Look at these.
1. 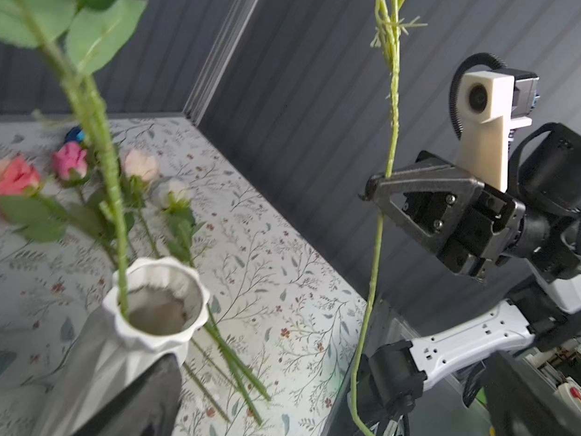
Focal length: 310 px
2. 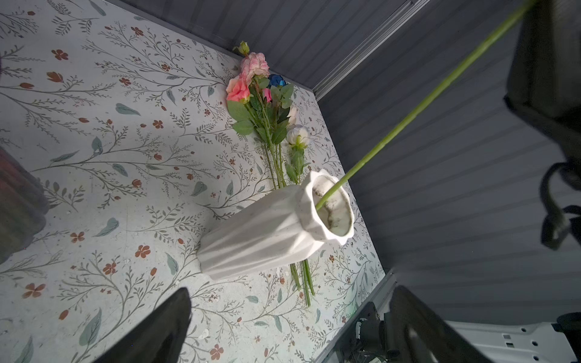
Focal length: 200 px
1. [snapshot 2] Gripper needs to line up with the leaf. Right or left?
left
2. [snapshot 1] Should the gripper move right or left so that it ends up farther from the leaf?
right
